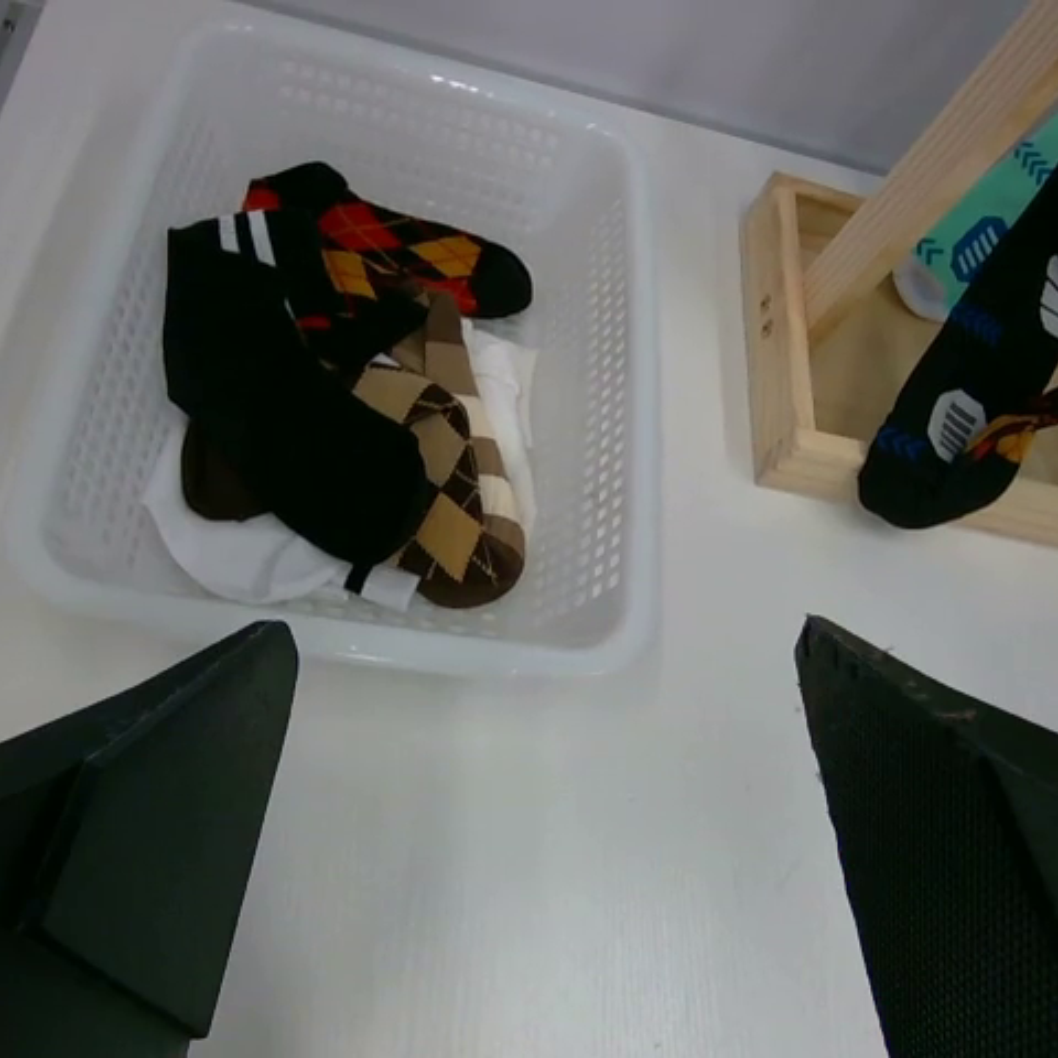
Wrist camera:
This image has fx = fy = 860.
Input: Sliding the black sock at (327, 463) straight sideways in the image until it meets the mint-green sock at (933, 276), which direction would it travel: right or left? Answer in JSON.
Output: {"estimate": "right"}
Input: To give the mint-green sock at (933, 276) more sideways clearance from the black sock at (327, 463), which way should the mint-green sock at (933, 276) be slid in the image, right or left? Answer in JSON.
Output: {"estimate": "right"}
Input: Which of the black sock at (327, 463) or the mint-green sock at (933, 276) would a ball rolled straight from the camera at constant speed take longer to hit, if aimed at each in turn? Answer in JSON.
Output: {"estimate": "the mint-green sock"}
